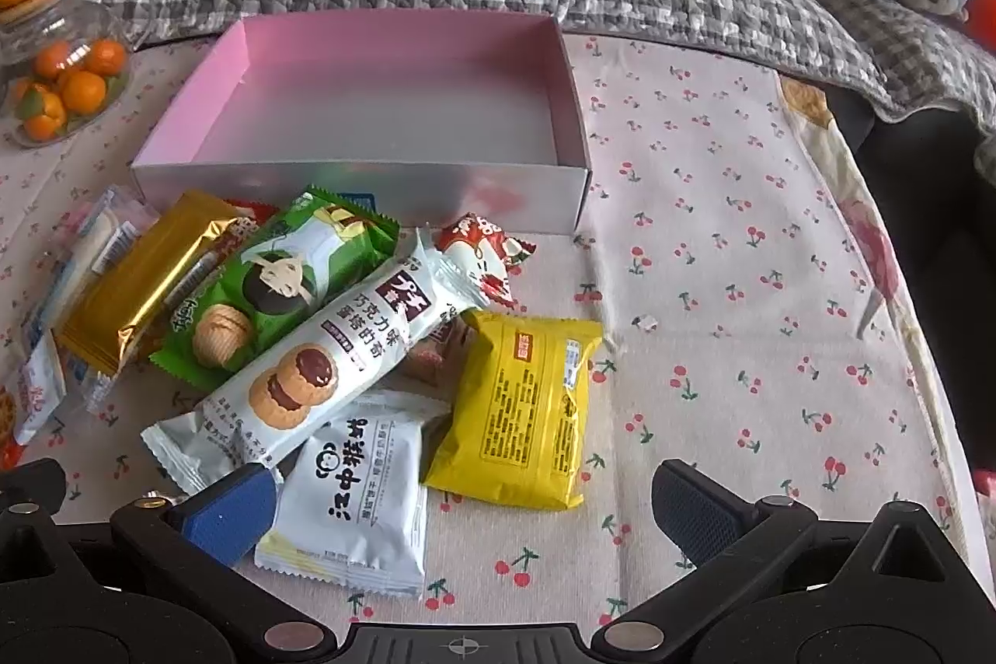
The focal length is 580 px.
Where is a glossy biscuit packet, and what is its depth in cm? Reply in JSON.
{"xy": [510, 447], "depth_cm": 21.4}
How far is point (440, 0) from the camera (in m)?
0.419
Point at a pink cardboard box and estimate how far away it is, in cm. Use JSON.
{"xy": [432, 113], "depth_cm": 37.6}
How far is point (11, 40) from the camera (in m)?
0.317
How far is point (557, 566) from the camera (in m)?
0.207
